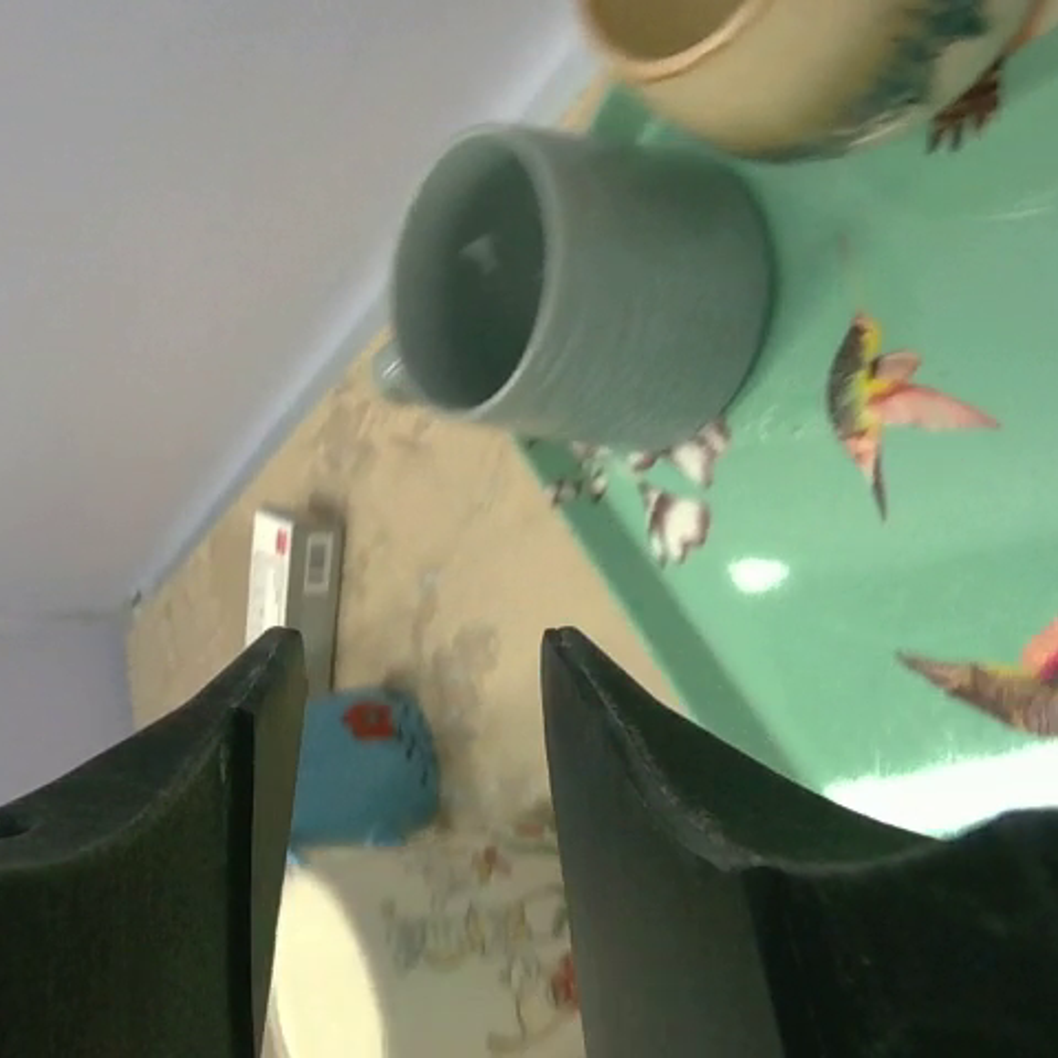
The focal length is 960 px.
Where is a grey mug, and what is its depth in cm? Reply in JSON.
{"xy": [580, 287], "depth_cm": 26.0}
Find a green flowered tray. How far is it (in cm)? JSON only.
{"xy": [1048, 633], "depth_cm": 23.3}
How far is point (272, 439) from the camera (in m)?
0.642
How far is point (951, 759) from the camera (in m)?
0.255
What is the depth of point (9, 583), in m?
0.845
